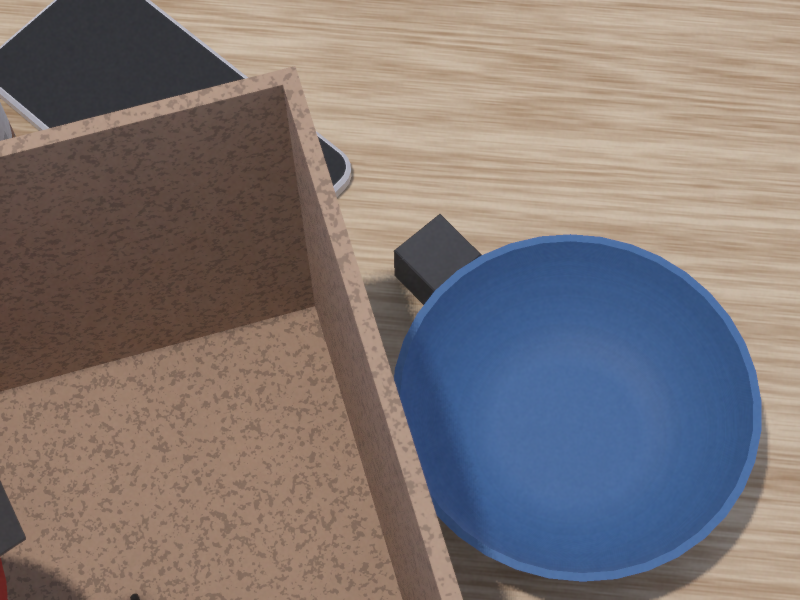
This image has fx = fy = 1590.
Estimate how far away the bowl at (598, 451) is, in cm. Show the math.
Real size ≈ 13.4 cm
Edge pixels: (531, 238), (637, 573)
Size in the image = √((637 − 531)² + (573 − 238)²) = 351 px
Depth = focal length × real size / size in the image = 1590 × 13.4 / 351 = 60.7 cm
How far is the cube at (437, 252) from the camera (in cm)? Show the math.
Real size ≈ 3.1 cm
Edge pixels: (402, 283), (459, 234)
Size in the image = √((459 − 402)² + (283 − 234)²) = 75 px
Depth = focal length × real size / size in the image = 1590 × 3.1 / 75 = 65.7 cm
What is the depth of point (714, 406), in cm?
59.9
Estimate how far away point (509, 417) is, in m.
0.615
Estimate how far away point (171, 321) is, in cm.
61.0
